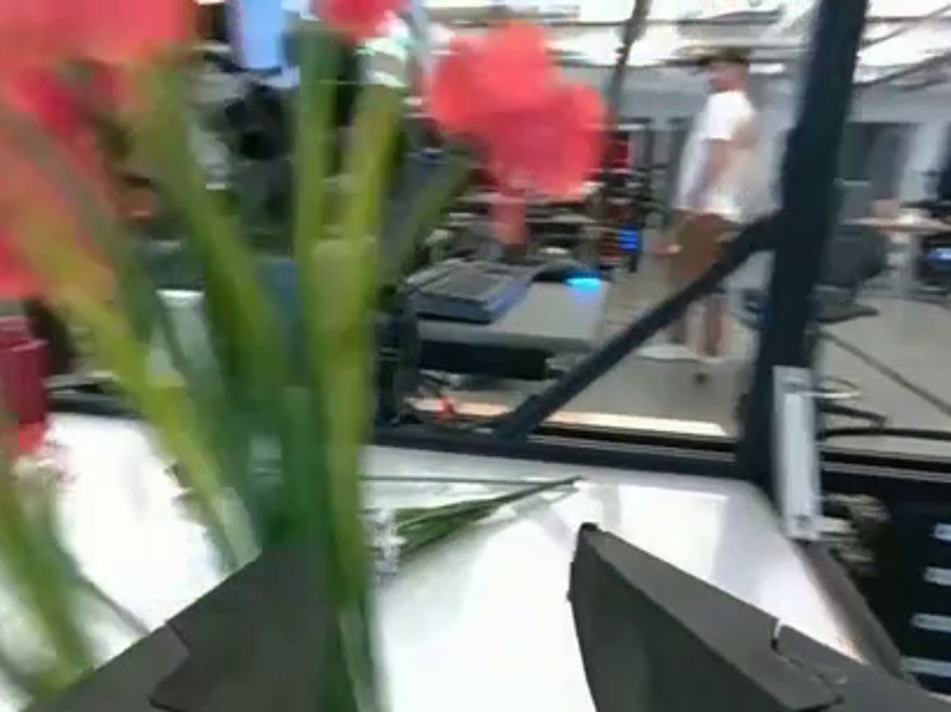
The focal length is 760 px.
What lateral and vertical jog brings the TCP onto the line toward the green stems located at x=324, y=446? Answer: left: 1.8 centimetres / up: 1.5 centimetres
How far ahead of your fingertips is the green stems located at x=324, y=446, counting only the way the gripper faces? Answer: 0.7 centimetres
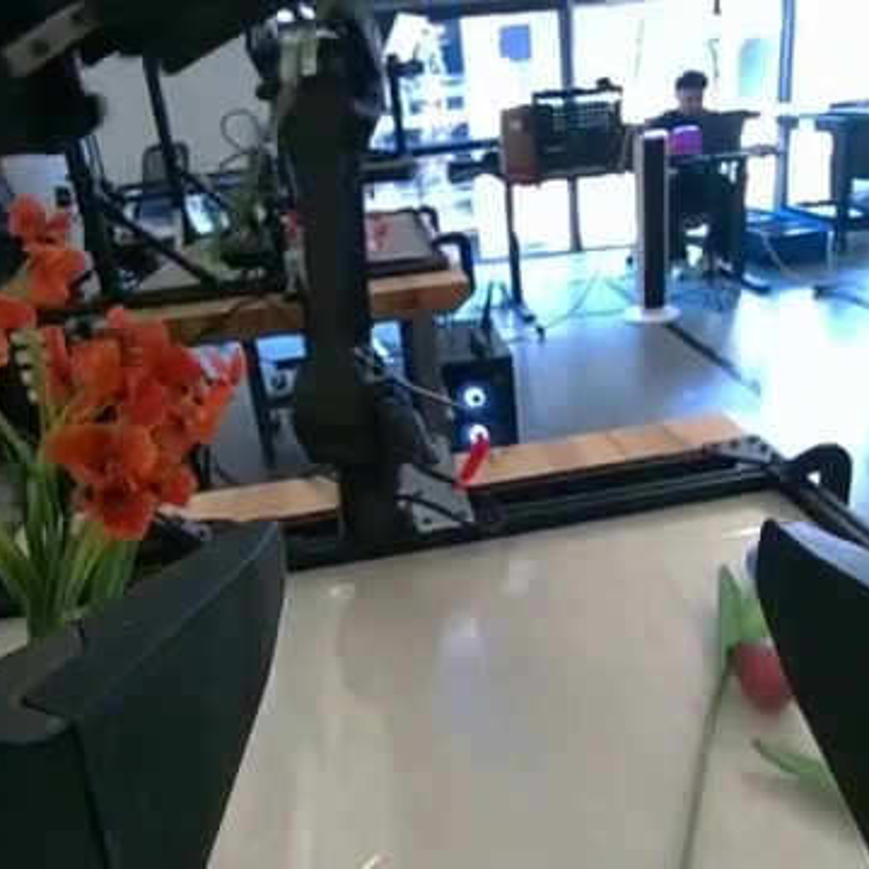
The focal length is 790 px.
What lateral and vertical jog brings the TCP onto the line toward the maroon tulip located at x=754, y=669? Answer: right: 16.0 centimetres / down: 24.6 centimetres
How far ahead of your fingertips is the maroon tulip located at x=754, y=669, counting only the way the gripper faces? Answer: 29.5 centimetres
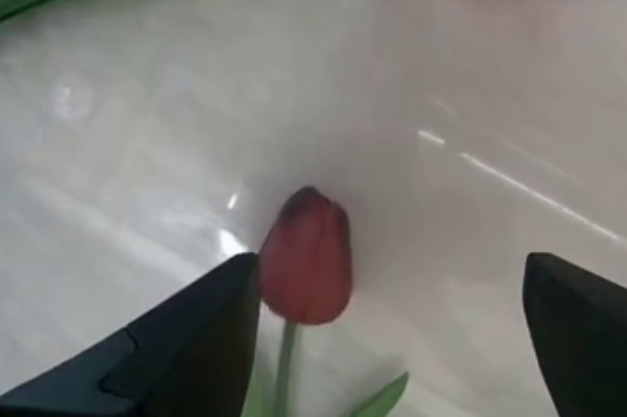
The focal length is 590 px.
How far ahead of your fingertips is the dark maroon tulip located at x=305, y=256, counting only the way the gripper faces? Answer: 8.0 centimetres
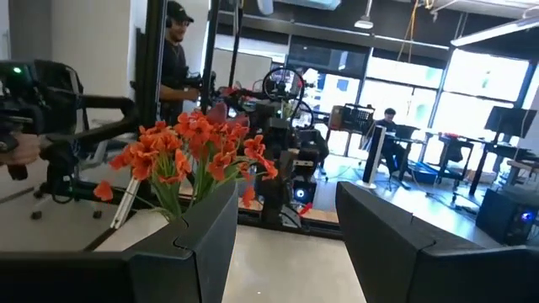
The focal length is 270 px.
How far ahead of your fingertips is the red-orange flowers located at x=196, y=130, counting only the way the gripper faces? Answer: 28.1 centimetres
